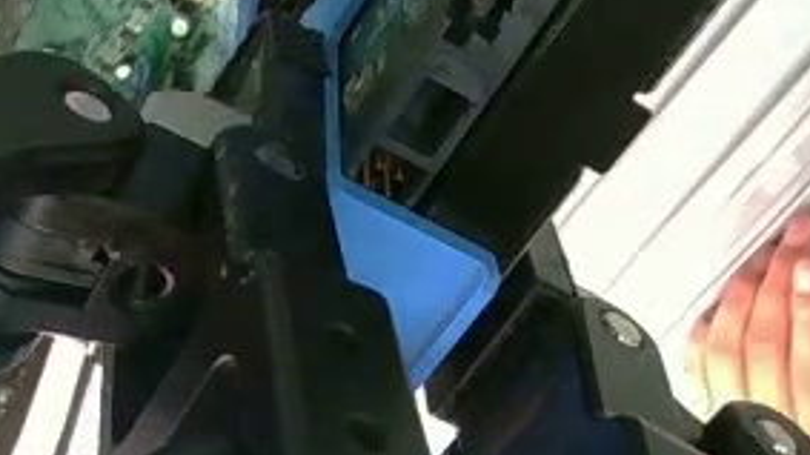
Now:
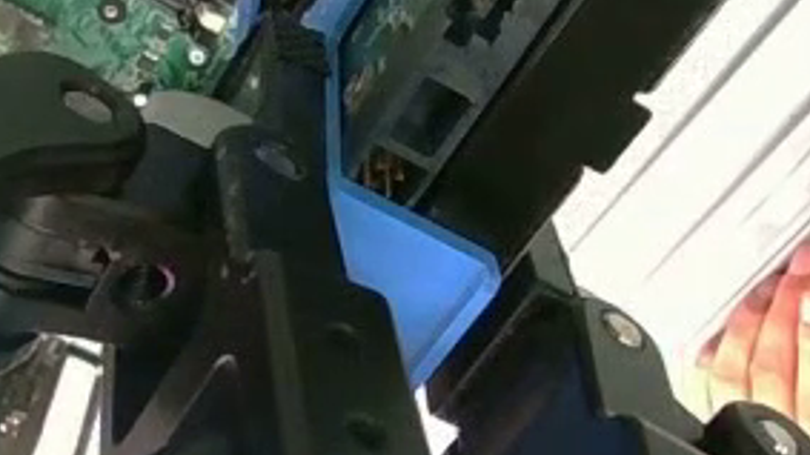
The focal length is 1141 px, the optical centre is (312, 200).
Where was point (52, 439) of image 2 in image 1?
[41, 416]
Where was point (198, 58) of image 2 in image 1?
[181, 29]
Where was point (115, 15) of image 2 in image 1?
out of view
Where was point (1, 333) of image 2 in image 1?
on the gripper
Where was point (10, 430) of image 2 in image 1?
out of view
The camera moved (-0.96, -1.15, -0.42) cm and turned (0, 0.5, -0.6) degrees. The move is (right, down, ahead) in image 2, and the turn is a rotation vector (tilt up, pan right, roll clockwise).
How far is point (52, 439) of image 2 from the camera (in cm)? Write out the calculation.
In image 1: (41, 416)
Lens distortion: small
Without the rotation = (41, 416) rotated by (0, -0.5, 0.6) degrees = (28, 414)
Parallax in y = 414 - 439 = -25 px
Pixels from centre = 414 - 200 = 214 px
Depth = (focal length * move down - pixels from centre * move ahead) / parallax = (1141 * (-1.15) - 214 * (-0.42)) / (-25) = (-1312.15 - (-89.88)) / (-25) = -1222.27 / (-25) = 48.9 cm
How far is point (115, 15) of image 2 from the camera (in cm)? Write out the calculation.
In image 1: out of view, so can't triangulate
Estimated depth ≈ 45.6 cm
